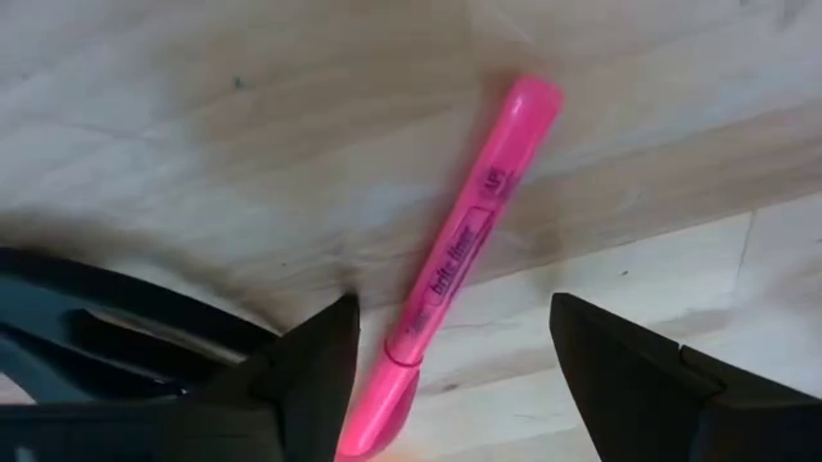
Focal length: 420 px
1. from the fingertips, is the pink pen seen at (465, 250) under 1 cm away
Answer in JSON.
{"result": false}
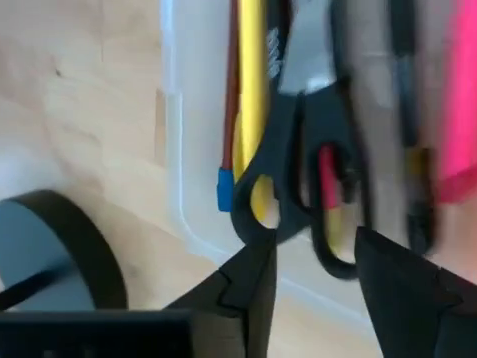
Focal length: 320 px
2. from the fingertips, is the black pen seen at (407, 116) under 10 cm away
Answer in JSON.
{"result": true}
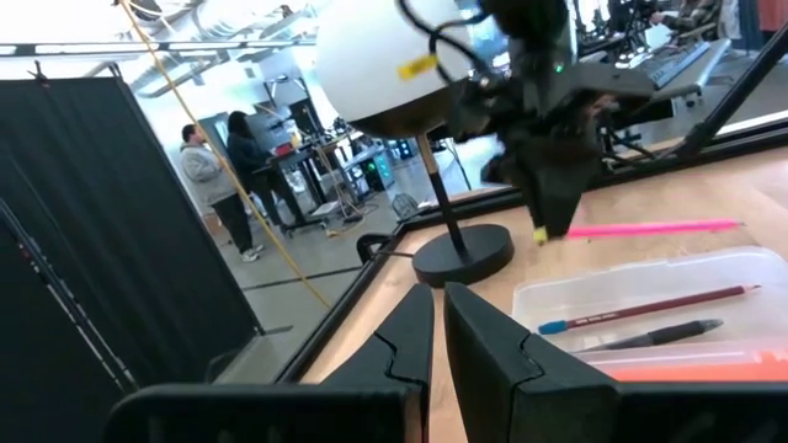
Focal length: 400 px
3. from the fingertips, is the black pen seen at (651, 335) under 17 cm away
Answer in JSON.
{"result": false}
